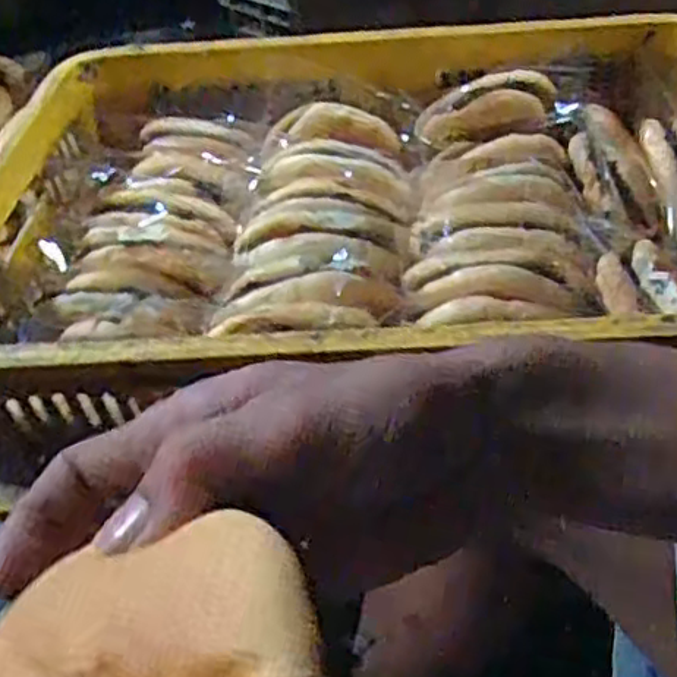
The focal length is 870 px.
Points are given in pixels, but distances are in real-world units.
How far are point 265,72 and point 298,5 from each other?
2.567 ft

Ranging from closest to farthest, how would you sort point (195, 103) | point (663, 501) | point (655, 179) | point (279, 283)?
1. point (663, 501)
2. point (279, 283)
3. point (655, 179)
4. point (195, 103)

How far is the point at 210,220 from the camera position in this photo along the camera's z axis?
0.747m

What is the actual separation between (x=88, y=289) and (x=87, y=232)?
9.0 cm

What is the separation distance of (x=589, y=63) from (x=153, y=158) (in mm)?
411

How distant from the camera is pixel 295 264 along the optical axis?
25.96 inches

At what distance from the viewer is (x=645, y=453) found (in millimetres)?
269

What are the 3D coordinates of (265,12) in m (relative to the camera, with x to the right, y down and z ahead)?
(-0.139, -0.623, 1.641)

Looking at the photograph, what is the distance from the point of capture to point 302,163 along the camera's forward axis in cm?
74.5

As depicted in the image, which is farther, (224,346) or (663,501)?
(224,346)

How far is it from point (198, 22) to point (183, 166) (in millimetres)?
1216

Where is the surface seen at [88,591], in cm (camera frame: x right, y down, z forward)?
(-5.5, 5.5, 20.4)

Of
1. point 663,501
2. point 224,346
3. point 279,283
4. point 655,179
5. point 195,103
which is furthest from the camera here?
point 195,103

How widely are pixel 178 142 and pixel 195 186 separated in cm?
6.4

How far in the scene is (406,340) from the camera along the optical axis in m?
0.499

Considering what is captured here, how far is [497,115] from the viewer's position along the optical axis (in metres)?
0.757

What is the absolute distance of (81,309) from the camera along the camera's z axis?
0.663 m

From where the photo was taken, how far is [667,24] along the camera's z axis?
741mm

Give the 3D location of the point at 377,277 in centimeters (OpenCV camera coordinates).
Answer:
(3.0, -4.6, 65.8)

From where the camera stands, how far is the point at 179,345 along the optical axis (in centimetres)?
52.1

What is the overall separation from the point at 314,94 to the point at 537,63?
8.32 inches

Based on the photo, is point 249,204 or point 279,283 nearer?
point 279,283

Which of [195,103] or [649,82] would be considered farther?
[195,103]
